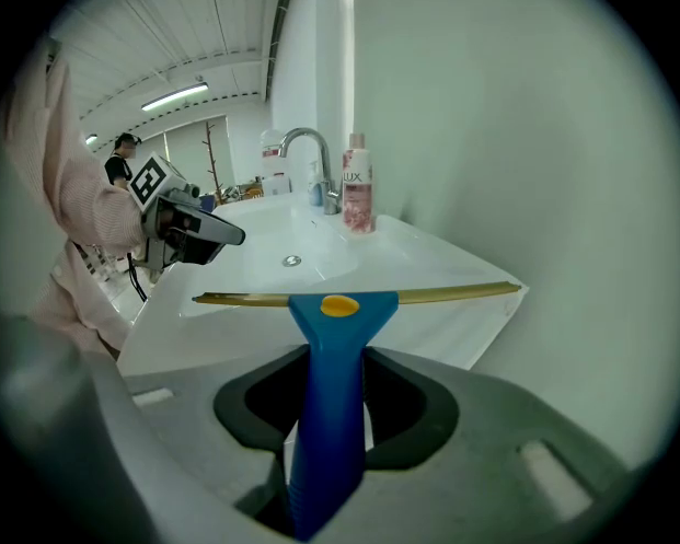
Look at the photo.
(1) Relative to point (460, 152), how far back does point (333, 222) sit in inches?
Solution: 7.7in.
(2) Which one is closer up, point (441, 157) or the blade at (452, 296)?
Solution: The blade at (452, 296).
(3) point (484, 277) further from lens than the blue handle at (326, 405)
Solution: Yes.
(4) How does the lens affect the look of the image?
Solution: The wide-angle lens bends the scene and leaves the corners dark.
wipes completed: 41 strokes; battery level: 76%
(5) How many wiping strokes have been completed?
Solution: 41 strokes have been completed.
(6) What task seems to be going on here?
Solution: Someone seems to be cleaning a white sink with a squeegee held in a gripper.
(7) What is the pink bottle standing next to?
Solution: The pink bottle is standing next to the metal faucet on the sink.
